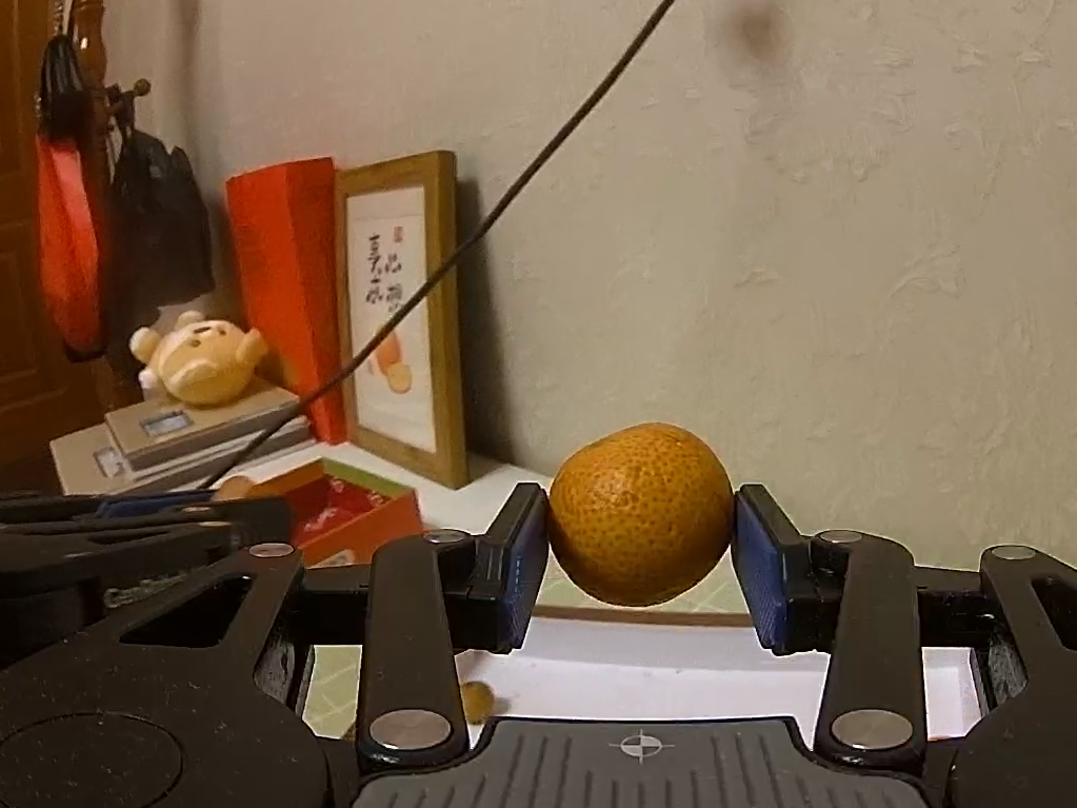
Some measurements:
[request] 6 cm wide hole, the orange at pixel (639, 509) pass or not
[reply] yes
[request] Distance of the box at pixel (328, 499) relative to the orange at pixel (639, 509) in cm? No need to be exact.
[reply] 71 cm
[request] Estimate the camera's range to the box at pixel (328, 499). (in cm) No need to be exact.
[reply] 74 cm from the camera.
